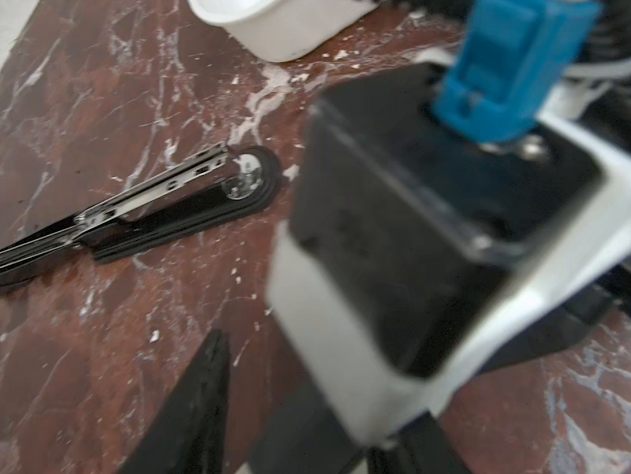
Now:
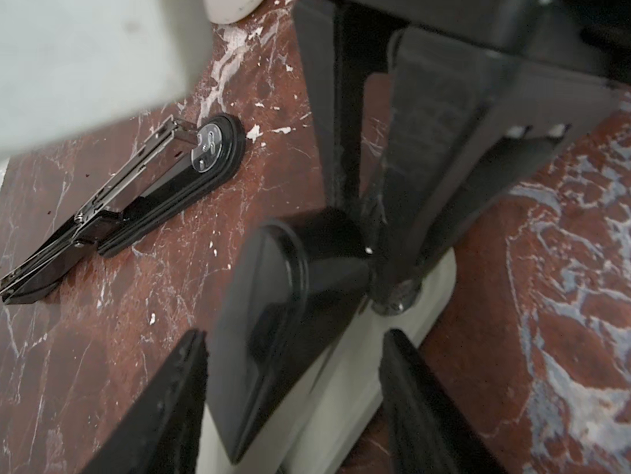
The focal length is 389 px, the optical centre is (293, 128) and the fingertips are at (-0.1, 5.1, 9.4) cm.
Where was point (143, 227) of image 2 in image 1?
[153, 240]
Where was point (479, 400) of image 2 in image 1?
[506, 451]
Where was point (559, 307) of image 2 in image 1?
[580, 379]
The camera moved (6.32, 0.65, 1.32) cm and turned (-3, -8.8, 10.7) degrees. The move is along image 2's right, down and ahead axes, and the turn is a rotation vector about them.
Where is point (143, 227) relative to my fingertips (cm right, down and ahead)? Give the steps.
Match in image 1: (153, 240)
Lens distortion: small
With the camera's turn undone = (153, 240) rotated by (3, 8.8, -10.7) degrees = (238, 232)
Shift in x = 238 - 143 = 95 px
Pixels from centre = 238 - 293 = -55 px
Depth = (focal length * move right - pixels from centre * move ahead) / shift = (389 * 6.32 - (-55) * 1.32) / 95 = (2458.48 - (-72.6)) / 95 = 2531.08 / 95 = 26.6 cm
Right of the camera ~ -10.3 cm
Down from the camera ~ 6.3 cm
From the fingertips = (right, down, depth) - fingertips = (-10.3, 6.3, 26.6) - (-0.1, 5.1, 9.4) = (-10.2, 1.2, 17.2) cm
Between the fingers? no
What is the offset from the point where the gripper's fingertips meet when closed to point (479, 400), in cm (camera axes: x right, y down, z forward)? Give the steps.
Match in image 1: (506, 451)
Lens distortion: small
With the camera's turn undone = (506, 451) rotated by (3, 8.8, -10.7) degrees = (642, 399)
Shift in x = 642 - 479 = 163 px
Pixels from centre = 642 - 293 = 349 px
Depth = (focal length * move right - pixels from centre * move ahead) / shift = (389 * 6.32 - 349 * 1.32) / 163 = (2458.48 - 460.68) / 163 = 1997.8 / 163 = 12.3 cm
Right of the camera ~ 5.9 cm
Down from the camera ~ 8.0 cm
From the fingertips = (right, down, depth) - fingertips = (5.9, 8.0, 12.3) - (-0.1, 5.1, 9.4) = (6.0, 2.9, 2.9) cm
Between the fingers? no
